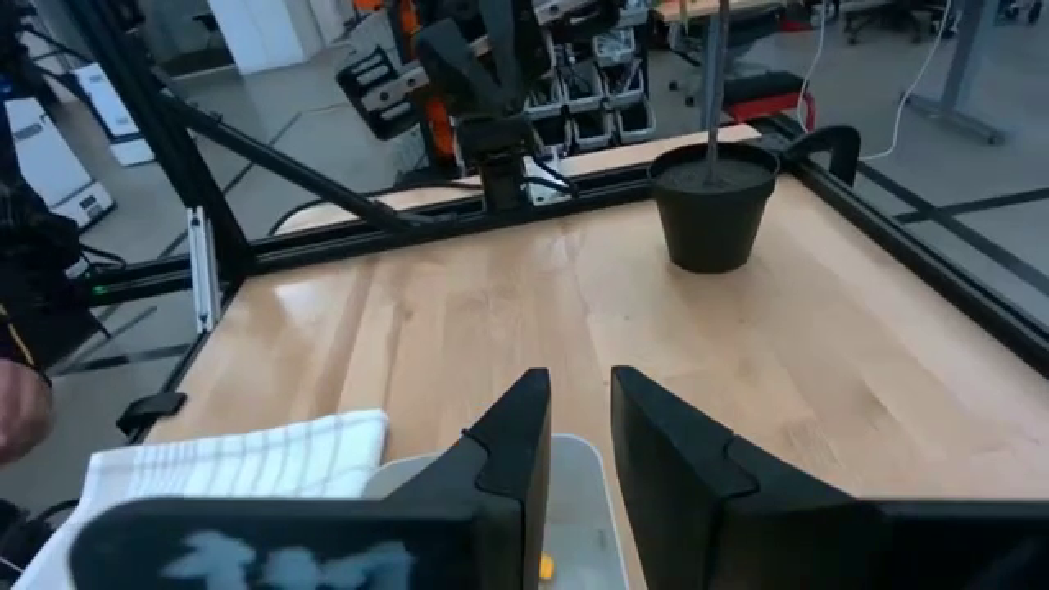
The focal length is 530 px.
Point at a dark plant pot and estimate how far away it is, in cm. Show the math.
Position in the image: (708, 212)
Edges: (659, 211), (764, 205)
Apparent size = √((764 - 659)² + (211 - 205)²) = 105 px
True size ≈ 9.4 cm
Depth = focal length · true size / apparent size = 530 · 9.4 / 105 = 47.4 cm
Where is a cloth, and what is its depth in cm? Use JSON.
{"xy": [307, 459], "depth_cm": 41.0}
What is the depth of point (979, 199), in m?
2.099
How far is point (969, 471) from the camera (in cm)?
32.6
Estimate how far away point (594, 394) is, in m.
0.433
